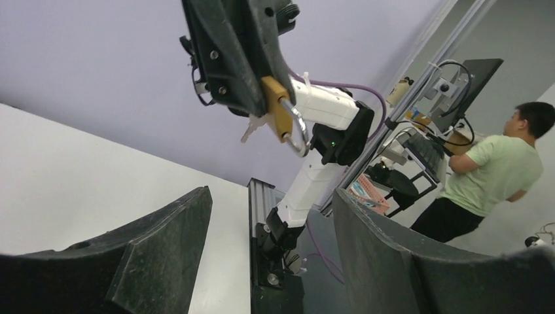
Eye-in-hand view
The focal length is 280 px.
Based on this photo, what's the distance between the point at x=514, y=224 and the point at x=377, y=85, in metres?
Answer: Around 1.847 metres, point to point.
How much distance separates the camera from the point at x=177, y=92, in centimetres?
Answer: Estimated at 79.8 centimetres.
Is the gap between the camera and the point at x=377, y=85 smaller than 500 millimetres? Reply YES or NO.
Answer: NO
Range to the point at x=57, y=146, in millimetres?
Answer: It's 688 millimetres away.
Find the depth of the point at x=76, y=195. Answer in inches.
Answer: The camera is 24.0 inches from the point at x=76, y=195.
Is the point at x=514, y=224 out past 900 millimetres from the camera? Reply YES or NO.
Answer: YES
